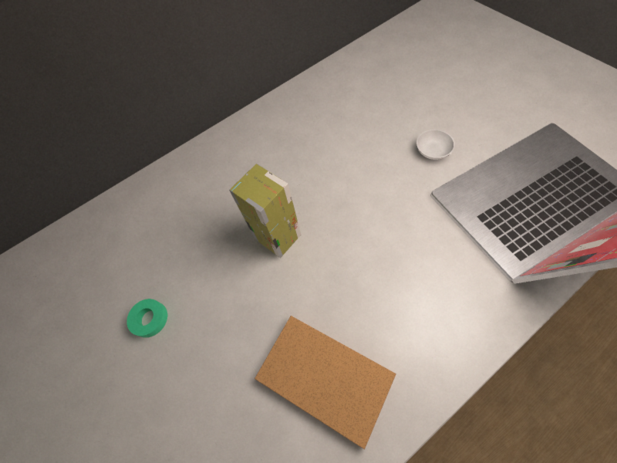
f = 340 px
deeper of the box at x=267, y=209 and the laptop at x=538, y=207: the laptop
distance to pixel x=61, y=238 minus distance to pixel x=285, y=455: 0.227m
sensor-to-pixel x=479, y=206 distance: 0.675m
